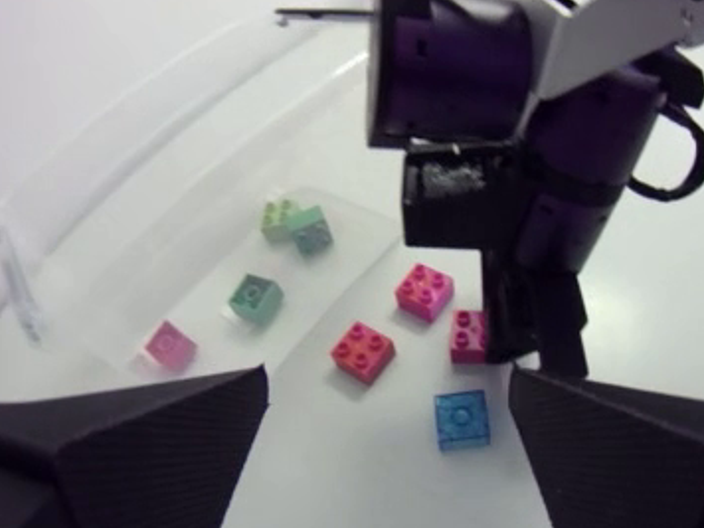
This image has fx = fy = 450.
the translucent blue brick at pixel (459, 406) - width (centimetres)	3
the translucent blue brick at pixel (459, 406) camera distance (centimetres)	26
